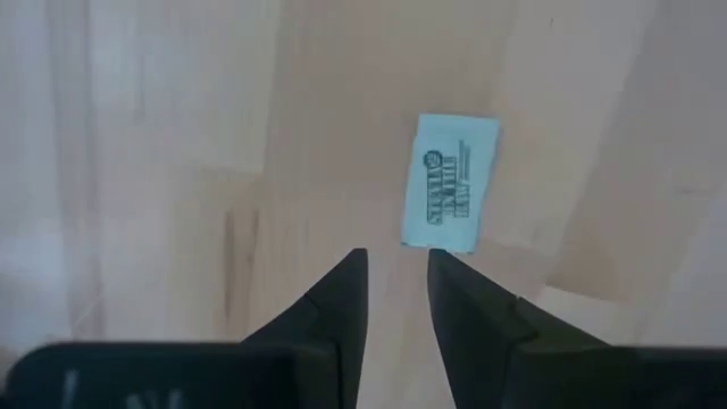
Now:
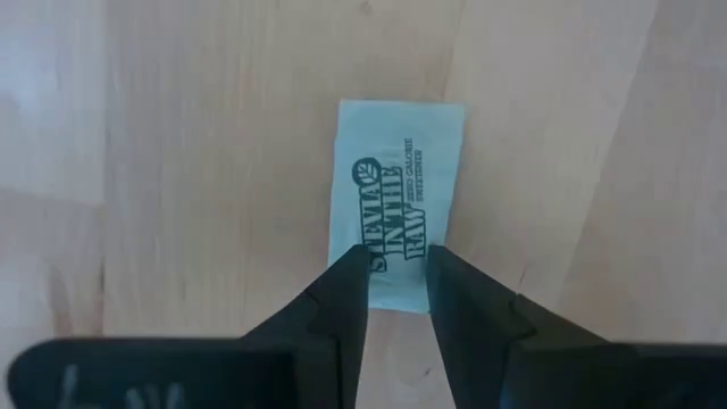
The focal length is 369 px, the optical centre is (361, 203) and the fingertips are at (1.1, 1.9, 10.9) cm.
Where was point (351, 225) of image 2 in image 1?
[421, 193]
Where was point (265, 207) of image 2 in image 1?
[366, 180]
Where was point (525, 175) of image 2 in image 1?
[535, 166]
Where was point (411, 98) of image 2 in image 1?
[464, 113]
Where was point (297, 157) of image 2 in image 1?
[389, 150]
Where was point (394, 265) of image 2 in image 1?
[447, 220]
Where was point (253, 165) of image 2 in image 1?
[361, 154]
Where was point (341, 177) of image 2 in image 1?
[416, 162]
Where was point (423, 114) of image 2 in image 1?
[471, 124]
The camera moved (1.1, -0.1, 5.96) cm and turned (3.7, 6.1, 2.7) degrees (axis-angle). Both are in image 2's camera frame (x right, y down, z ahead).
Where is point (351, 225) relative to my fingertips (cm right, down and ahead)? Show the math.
Same point in image 1: (421, 193)
Lens distortion: small
Corrected for the turn = (421, 193) rotated by (-3.7, -6.1, -2.7) degrees = (381, 215)
Shift in x = 381 - 351 = 30 px
Pixels from centre = 381 - 361 = 20 px
Depth = (focal length * move right - pixels from centre * move ahead) / shift = (369 * 1.1 - 20 * 5.96) / 30 = (405.9 - 119.2) / 30 = 286.7 / 30 = 9.6 cm
Right of the camera = (x - centre x) * depth / focal length = (351 - 361) * 9.6 / 369 = -0.3 cm
Down from the camera = (y - centre y) * depth / focal length = (225 - 203) * 9.6 / 369 = 0.6 cm
Offset = (right, down, depth) - fingertips = (-0.3, 0.6, 9.6) - (1.1, 1.9, 10.9) = (-1.4, -1.3, -1.3) cm
If I closed now, would that point be between the fingertips? maybe
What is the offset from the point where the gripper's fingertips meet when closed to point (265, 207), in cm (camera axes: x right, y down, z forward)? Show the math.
Same point in image 1: (366, 180)
Lens distortion: small
Corrected for the turn = (366, 180) rotated by (-3.7, -6.1, -2.7) degrees = (326, 205)
Shift in x = 326 - 265 = 61 px
Pixels from centre = 326 - 361 = -35 px
Depth = (focal length * move right - pixels from centre * move ahead) / shift = (369 * 1.1 - (-35) * 5.96) / 61 = (405.9 - (-208.6)) / 61 = 614.5 / 61 = 10.1 cm
Right of the camera = (x - centre x) * depth / focal length = (265 - 361) * 10.1 / 369 = -2.6 cm
Down from the camera = (y - centre y) * depth / focal length = (207 - 203) * 10.1 / 369 = 0.1 cm
Offset = (right, down, depth) - fingertips = (-2.6, 0.1, 10.1) - (1.1, 1.9, 10.9) = (-3.7, -1.8, -0.8) cm
If I closed now, would that point be between the fingertips? no
